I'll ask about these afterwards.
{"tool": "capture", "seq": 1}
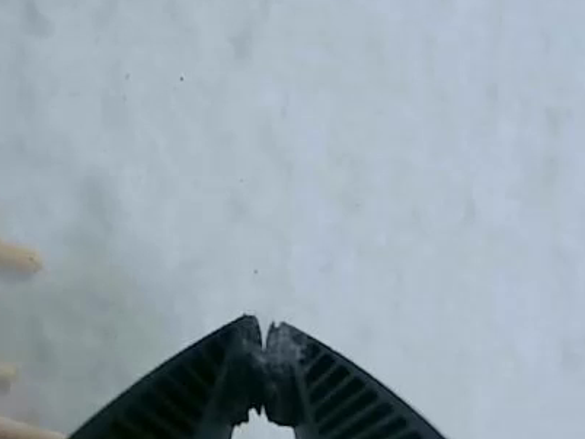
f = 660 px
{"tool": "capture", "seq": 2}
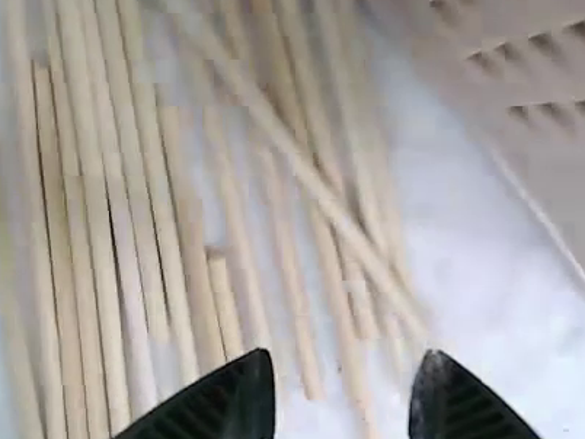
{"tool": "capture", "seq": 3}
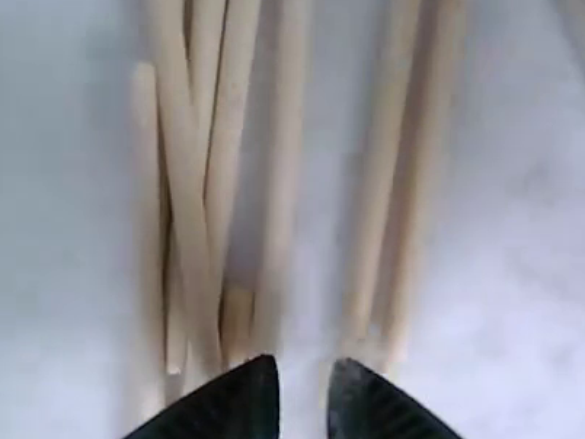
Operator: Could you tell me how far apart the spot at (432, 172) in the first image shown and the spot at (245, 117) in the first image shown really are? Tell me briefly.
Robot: I'd say 0.056 meters.
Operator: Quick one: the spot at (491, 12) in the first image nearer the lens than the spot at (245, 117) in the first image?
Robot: No.
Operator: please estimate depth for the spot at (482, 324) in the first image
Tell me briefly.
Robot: Looks like 0.178 meters.
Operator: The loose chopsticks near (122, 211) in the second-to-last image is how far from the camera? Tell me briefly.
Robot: I'd say 0.202 meters.
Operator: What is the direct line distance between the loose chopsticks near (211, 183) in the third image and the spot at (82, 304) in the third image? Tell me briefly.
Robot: That's roughly 0.043 meters.
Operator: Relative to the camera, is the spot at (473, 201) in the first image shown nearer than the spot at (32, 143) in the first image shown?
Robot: No.
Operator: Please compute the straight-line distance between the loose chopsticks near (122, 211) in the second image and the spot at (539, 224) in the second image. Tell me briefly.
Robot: Estimated: 0.135 meters.
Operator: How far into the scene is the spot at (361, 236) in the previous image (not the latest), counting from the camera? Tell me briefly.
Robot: Roughly 0.208 meters.
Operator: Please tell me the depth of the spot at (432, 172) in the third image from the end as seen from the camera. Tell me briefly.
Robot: Around 0.190 meters.
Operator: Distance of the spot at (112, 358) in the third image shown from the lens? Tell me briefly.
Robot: Roughly 0.158 meters.
